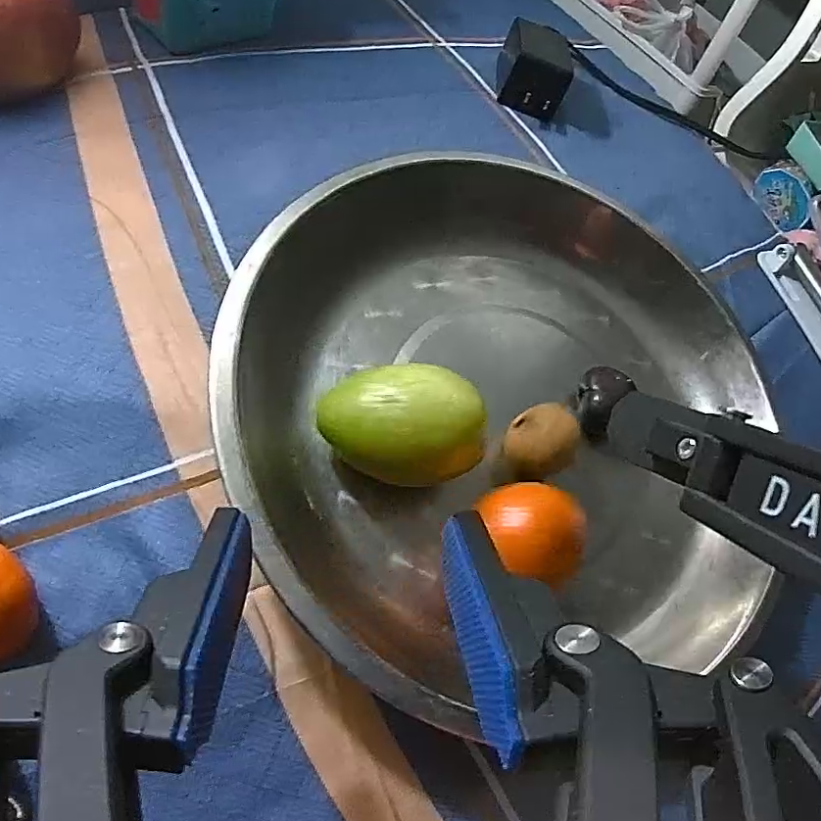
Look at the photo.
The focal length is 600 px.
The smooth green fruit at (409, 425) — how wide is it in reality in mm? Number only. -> 53
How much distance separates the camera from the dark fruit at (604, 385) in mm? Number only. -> 218
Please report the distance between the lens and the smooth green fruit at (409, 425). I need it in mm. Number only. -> 178
